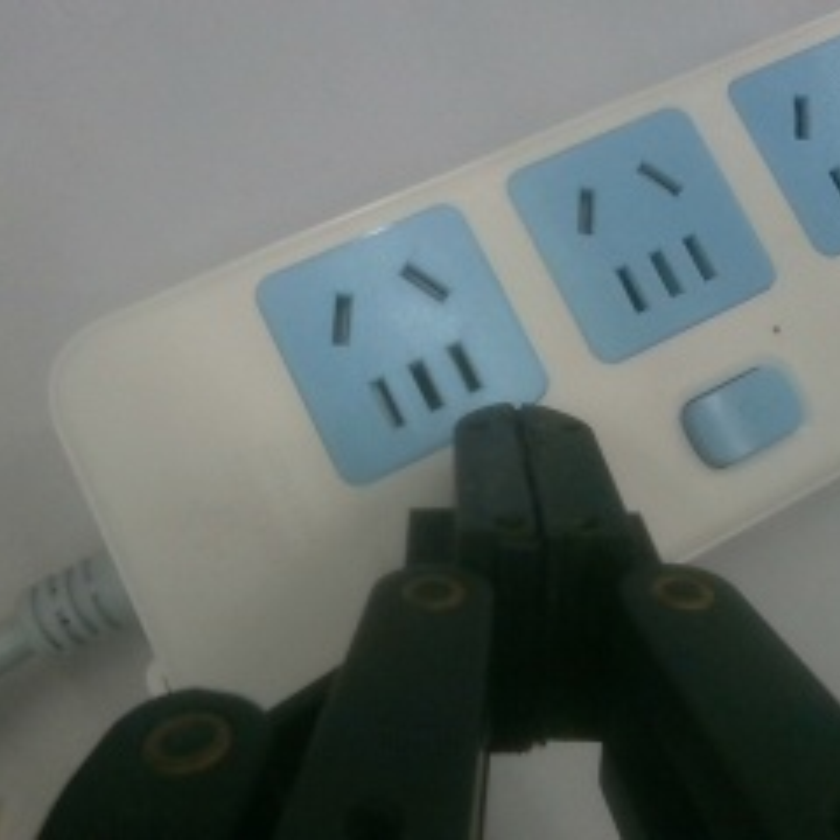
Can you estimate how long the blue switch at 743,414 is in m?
0.019
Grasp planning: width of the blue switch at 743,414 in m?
0.012
